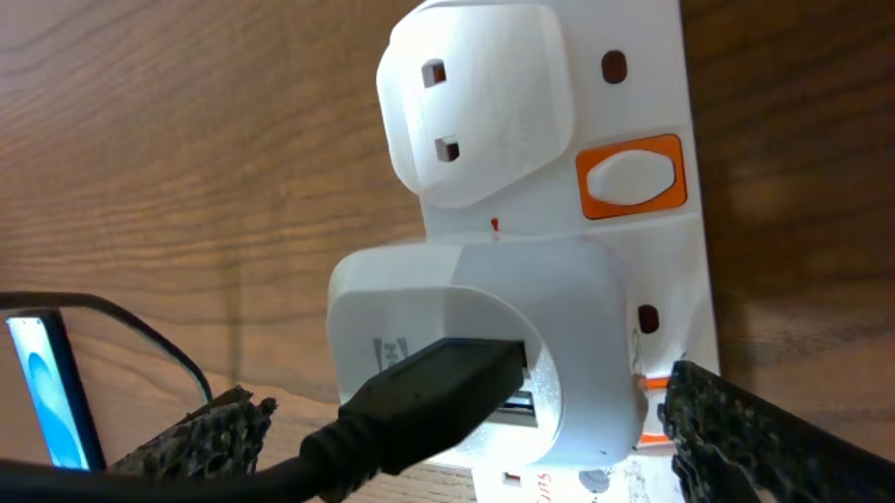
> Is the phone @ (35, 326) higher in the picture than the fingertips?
Yes.
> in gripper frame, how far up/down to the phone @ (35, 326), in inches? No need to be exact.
Go 4 in down.
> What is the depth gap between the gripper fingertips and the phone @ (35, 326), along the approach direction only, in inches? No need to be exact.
The phone @ (35, 326): 7 in.
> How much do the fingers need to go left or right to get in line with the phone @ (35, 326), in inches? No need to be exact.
Should be 11 in to the left.
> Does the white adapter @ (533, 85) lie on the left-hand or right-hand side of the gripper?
Should be right.
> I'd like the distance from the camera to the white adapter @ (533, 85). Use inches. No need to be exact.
4 in.
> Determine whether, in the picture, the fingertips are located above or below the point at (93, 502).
The fingertips appear above the point at (93, 502) in the picture.
